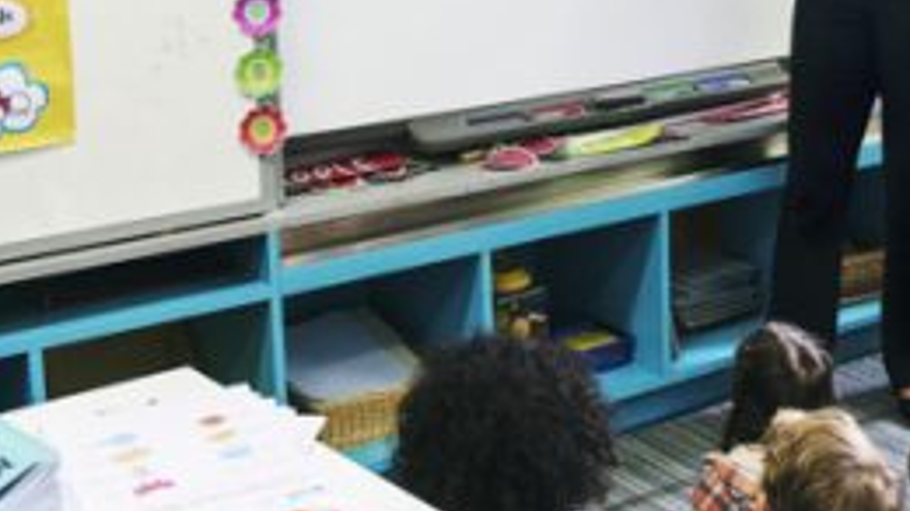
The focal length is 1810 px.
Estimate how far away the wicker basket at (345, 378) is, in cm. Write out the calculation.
Opposite edges: (353, 306), (353, 449)
True size ≈ 23.6 cm
Apparent size = 449 - 306 = 143 px
Distance from the camera = focal length · true size / apparent size = 1810 · 23.6 / 143 = 298.7 cm
